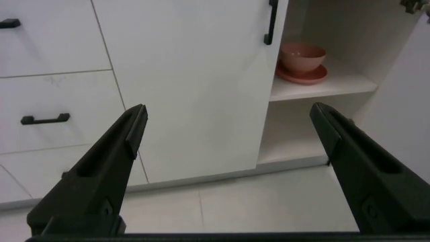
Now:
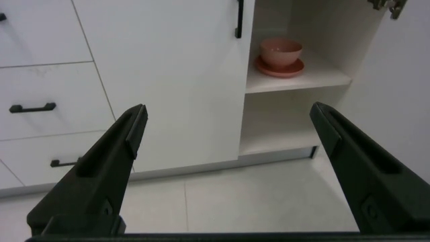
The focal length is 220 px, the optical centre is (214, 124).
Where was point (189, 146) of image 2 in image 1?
[207, 156]
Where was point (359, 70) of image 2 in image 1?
[386, 77]
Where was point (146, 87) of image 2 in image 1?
[166, 96]
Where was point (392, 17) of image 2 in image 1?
[428, 21]
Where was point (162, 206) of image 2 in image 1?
[178, 218]
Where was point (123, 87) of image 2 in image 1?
[143, 96]
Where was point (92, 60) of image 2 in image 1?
[111, 68]
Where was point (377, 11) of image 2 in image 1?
[410, 15]
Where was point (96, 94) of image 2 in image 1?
[113, 104]
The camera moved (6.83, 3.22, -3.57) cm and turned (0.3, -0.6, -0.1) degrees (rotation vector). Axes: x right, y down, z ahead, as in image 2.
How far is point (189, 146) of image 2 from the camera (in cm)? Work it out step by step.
Same point in image 1: (207, 156)
Lens distortion: small
Corrected for the turn = (207, 156) rotated by (-0.3, 0.6, 0.1) degrees = (209, 157)
Disparity in x = 209 - 189 = 20 px
Pixels from centre = 209 - 214 = -5 px
Depth = (focal length × move right - pixels from centre × move ahead) / disparity = (220 × 6.83 - (-5) × (-3.57)) / 20 = (1502.6 - 17.85) / 20 = 1484.75 / 20 = 74.2 cm
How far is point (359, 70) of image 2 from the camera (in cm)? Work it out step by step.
Same point in image 1: (386, 77)
Lens distortion: small
Corrected for the turn = (386, 77) rotated by (-0.3, 0.6, 0.1) degrees = (390, 78)
Disparity in x = 390 - 359 = 31 px
Pixels from centre = 390 - 214 = 176 px
Depth = (focal length × move right - pixels from centre × move ahead) / disparity = (220 × 6.83 - 176 × (-3.57)) / 31 = (1502.6 - (-628.32)) / 31 = 2130.92 / 31 = 68.7 cm
